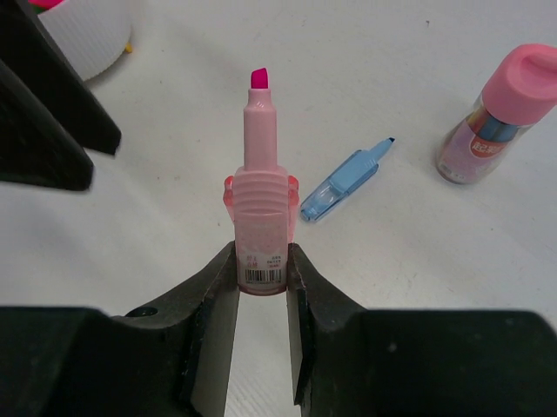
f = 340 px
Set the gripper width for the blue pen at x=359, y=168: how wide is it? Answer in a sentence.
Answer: Measured across, the blue pen at x=359, y=168 comes to 2.5 cm.
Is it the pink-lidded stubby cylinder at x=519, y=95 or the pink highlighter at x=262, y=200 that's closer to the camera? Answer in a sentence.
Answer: For the pink-lidded stubby cylinder at x=519, y=95 versus the pink highlighter at x=262, y=200, closer to the camera is the pink highlighter.
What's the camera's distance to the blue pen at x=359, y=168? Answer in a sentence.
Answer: The blue pen at x=359, y=168 appears at a camera distance of 30.9 cm.
